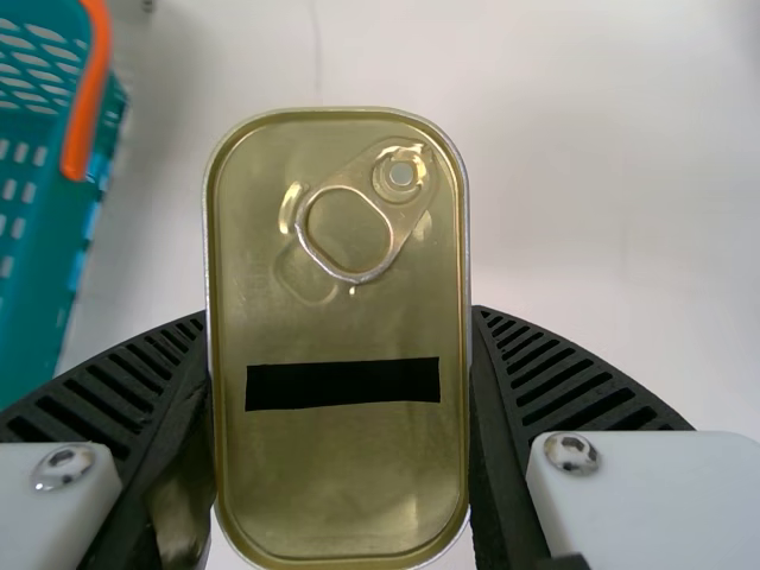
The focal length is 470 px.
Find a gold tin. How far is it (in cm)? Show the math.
Pixel: (339, 264)
Endpoints: (209, 339), (468, 339)
Size in pixels = 468 - 209 = 259 px
Physical size ~ 5.5 cm
Depth = focal length * physical size / size in pixels = 470 * 5.5 / 259 = 10.0 cm
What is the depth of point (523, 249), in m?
0.321
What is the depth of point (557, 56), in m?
0.347
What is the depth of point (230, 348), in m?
0.098
